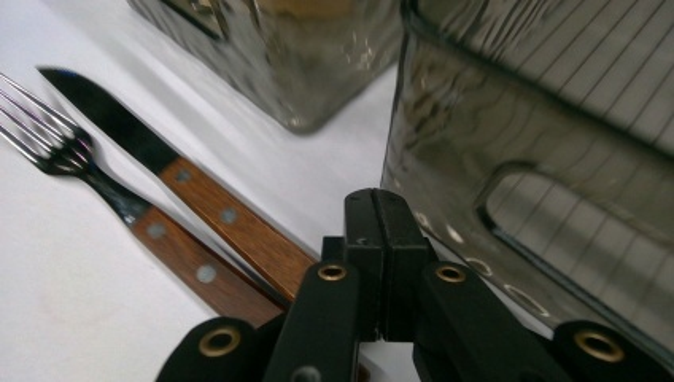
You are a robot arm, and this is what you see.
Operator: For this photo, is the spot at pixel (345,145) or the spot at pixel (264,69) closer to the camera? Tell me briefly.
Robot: The spot at pixel (264,69), by the look of it.
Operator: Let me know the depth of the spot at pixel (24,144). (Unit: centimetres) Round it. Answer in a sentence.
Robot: The spot at pixel (24,144) sits about 16 cm away.
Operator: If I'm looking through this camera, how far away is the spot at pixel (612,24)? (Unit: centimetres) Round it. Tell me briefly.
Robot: Maybe 17 cm.
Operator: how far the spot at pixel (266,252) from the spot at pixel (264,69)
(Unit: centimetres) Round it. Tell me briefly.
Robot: Just about 7 cm.
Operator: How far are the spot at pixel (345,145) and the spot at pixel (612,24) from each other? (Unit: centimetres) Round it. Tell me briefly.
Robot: Best guess: 15 cm.
